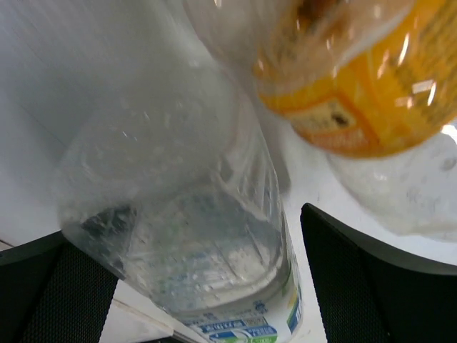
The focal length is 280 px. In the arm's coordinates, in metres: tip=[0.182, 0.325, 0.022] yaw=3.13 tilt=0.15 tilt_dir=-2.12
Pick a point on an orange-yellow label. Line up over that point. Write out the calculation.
Orange-yellow label: pixel (357, 86)
Where the gripper would land: (216, 206)
Gap right in the image ≈ 0.030 m
Gap up in the image ≈ 0.088 m
Image right, in the arm's axes = (cos(yaw), sin(yaw)) = (cos(3.13), sin(3.13)) = (-1.000, 0.012)
Image up, in the arm's axes = (-sin(yaw), cos(yaw)) = (-0.012, -1.000)
Move = gap right × image right + gap up × image up = 0.030 × (-1.000, 0.012) + 0.088 × (-0.012, -1.000) = (-0.031, -0.088) m
Goal = tip + move = (0.182, 0.325) + (-0.031, -0.088) = (0.151, 0.237) m
Length of the move = √((-0.031)² + (-0.088)²) = 0.093 m
Lined up before moving (within 0.02 m)? 0.093 ≥ 0.02, so no
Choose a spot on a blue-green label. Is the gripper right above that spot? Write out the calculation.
Blue-green label: pixel (246, 333)
Where the gripper would land: (216, 206)
Gap right in the image ≈ 0.012 m
Gap up in the image ≈ -0.039 m
Image right, in the arm's axes = (cos(yaw), sin(yaw)) = (cos(3.13), sin(3.13)) = (-1.000, 0.012)
Image up, in the arm's axes = (-sin(yaw), cos(yaw)) = (-0.012, -1.000)
Move = gap right × image right + gap up × image up = 0.012 × (-1.000, 0.012) + (-0.039) × (-0.012, -1.000) = (-0.012, 0.039) m
Goal = tip + move = (0.182, 0.325) + (-0.012, 0.039) = (0.170, 0.364) m
Length of the move = √((-0.012)² + 0.039²) = 0.041 m
Lined up (within 0.02 m)? 0.041 ≥ 0.02, so no
